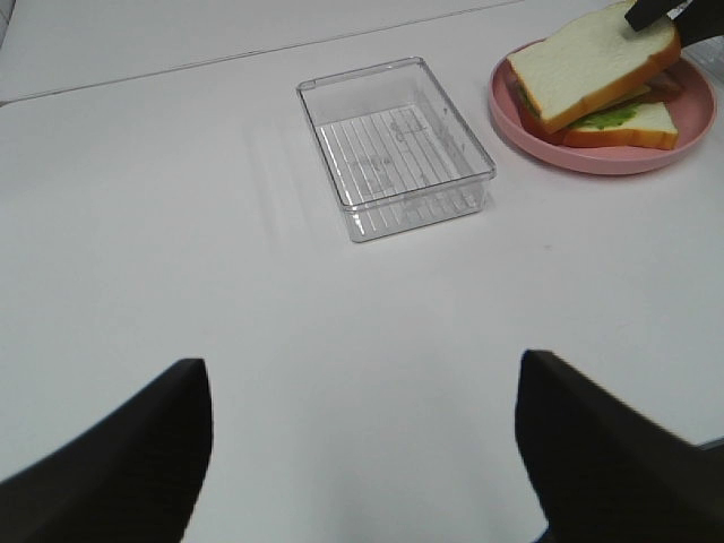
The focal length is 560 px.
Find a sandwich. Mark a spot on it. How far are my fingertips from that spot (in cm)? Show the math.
Where the fingertips would meet: at (359, 393), depth ≈ 12.1 cm
Sandwich: at (594, 67), depth ≈ 50.8 cm
Ahead = object depth − fingertip depth = 50.8 − 12.1 = 38.7 cm
Right of the fingertips ≈ 21.2 cm
Down from the fingertips ≈ -19.4 cm
Distance = √(ahead² + right² + down²) = √(38.7² + 21.2² + (-19.4)²) = 48.2 cm
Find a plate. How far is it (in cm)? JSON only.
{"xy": [692, 110], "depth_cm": 54.2}
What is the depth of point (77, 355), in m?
0.42
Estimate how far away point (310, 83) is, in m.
0.55
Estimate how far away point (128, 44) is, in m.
0.72
